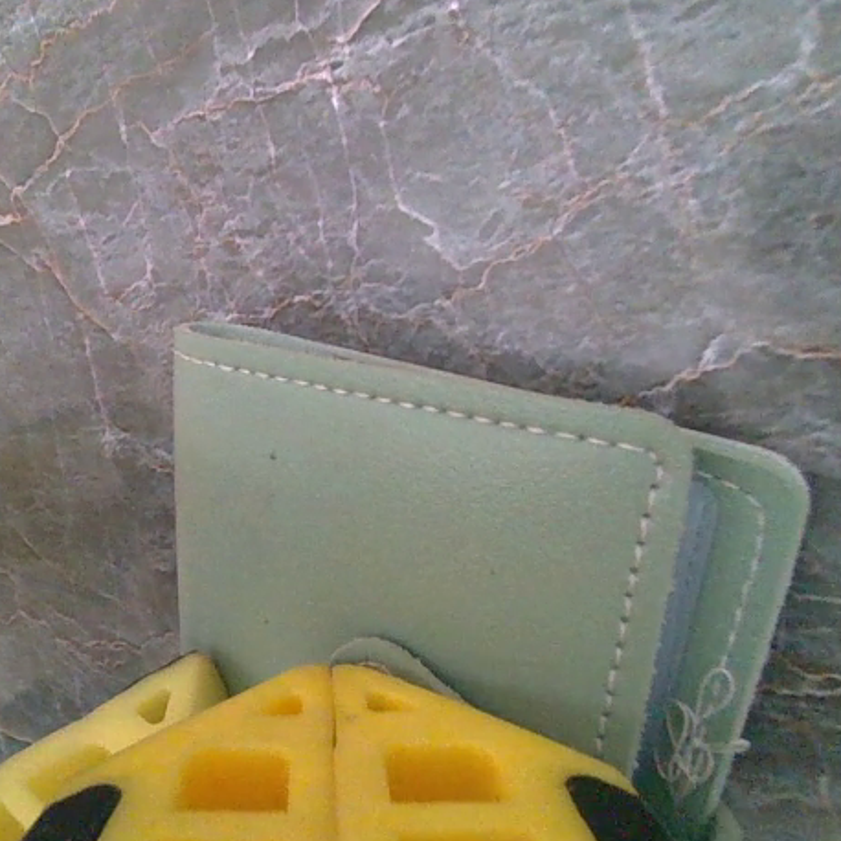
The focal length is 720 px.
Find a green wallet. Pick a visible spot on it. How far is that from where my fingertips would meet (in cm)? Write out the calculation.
Where the fingertips would meet: pixel (338, 699), depth: about 9.3 cm
Green wallet: pixel (579, 559), depth: about 7.6 cm
Ahead = object depth - fingertip depth = 7.6 - 9.3 = -1.7 cm
Right of the fingertips: about 2.6 cm
Down from the fingertips: about -2.1 cm
Total distance = sqrt(ahead^2 + right^2 + down^2) = sqrt((-1.7)^2 + 2.6^2 + (-2.1)^2) = 3.7 cm
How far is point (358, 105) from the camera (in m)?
0.092
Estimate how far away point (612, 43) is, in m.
0.074
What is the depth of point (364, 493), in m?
0.088
